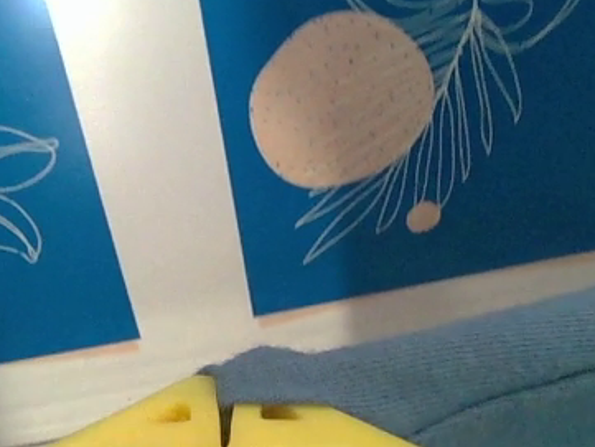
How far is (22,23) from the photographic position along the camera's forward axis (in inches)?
19.69

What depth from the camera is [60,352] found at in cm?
68.3

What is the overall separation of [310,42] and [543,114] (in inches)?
9.62

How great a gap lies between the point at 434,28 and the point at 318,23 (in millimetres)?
104

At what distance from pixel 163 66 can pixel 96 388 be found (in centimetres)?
38.0

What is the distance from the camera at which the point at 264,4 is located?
0.534 metres

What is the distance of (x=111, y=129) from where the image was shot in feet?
1.850

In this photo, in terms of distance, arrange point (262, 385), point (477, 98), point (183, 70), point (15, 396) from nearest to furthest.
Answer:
point (262, 385) < point (183, 70) < point (477, 98) < point (15, 396)

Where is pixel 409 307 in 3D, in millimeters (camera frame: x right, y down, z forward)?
(121, 91, 743)

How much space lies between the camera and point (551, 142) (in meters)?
0.665

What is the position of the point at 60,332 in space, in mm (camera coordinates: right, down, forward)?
(-251, 115, 670)

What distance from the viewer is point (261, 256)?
2.196 feet

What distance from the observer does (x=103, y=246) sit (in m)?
0.626

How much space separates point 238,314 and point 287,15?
321 millimetres

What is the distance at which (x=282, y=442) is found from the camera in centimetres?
7.4

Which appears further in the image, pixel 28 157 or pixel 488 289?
pixel 488 289

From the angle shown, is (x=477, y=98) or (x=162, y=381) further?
(x=162, y=381)

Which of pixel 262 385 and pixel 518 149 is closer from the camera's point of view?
pixel 262 385

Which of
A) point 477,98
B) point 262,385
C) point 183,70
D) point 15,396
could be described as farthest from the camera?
point 15,396

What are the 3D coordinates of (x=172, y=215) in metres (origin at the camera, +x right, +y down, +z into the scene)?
(-0.122, -0.008, 0.623)

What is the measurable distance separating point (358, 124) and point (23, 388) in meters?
0.460

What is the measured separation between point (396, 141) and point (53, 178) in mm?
325

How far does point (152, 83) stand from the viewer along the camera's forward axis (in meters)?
0.550
